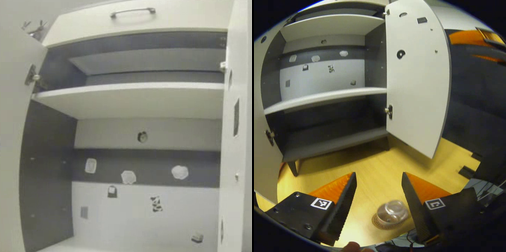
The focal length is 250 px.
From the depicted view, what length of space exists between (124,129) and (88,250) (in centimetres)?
44.3

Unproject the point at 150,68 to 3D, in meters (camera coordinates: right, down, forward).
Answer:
(0.067, -0.216, 0.780)

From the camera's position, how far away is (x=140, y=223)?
699 mm

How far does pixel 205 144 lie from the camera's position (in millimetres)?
687

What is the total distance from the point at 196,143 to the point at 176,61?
0.29 m

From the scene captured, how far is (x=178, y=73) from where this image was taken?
0.78m

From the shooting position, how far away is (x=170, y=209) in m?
0.68

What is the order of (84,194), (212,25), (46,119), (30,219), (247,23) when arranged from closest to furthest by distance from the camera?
1. (247,23)
2. (212,25)
3. (30,219)
4. (46,119)
5. (84,194)

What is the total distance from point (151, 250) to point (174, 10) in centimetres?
78.3

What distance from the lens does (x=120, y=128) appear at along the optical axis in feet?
2.62

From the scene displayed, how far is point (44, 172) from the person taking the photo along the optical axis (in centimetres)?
67.8

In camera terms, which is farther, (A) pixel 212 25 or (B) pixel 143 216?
(B) pixel 143 216

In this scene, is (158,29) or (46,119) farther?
(46,119)

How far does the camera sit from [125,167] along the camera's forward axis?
0.76 m

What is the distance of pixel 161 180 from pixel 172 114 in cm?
22.8

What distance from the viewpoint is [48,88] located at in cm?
67.5

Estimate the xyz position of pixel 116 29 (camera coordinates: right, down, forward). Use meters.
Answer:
(-0.049, -0.276, 0.573)

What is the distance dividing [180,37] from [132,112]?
28.0 centimetres

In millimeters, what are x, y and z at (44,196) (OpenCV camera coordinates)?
(-259, 212, 667)

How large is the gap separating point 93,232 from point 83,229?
0.04 meters

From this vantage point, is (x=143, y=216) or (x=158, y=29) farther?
(x=143, y=216)

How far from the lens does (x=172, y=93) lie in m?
0.51

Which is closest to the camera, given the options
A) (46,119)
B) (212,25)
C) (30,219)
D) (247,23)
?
(247,23)
